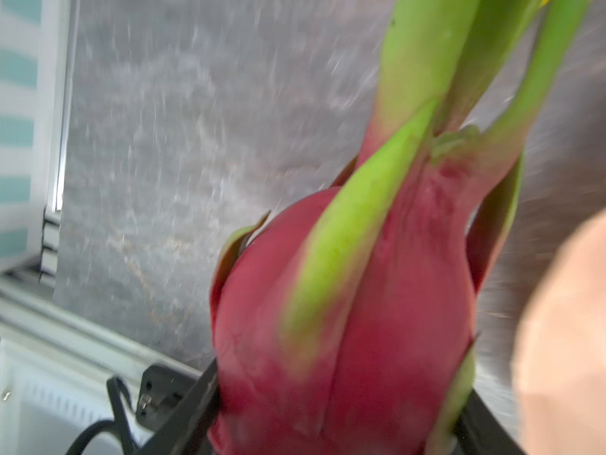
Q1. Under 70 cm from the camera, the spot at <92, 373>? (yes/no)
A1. yes

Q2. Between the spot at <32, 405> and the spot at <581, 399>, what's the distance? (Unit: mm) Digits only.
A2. 564

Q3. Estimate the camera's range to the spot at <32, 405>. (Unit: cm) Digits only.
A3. 34.3

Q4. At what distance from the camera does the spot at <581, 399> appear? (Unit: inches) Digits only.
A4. 6.9

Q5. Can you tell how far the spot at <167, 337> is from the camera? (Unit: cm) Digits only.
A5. 28.2

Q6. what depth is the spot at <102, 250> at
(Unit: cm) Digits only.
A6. 28.3

